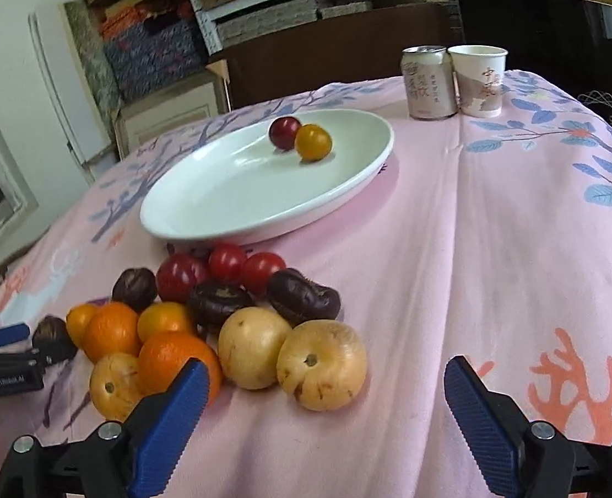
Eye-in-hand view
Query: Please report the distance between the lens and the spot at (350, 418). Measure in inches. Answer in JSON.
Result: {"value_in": 5}
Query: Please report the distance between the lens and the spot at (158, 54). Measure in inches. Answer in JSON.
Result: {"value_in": 50}
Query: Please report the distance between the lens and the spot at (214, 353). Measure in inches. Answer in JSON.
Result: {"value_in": 6}
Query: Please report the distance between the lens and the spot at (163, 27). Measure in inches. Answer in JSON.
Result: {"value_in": 49}
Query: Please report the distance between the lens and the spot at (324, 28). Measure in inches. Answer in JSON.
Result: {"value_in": 39}
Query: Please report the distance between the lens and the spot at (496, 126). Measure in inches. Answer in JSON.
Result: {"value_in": 12}
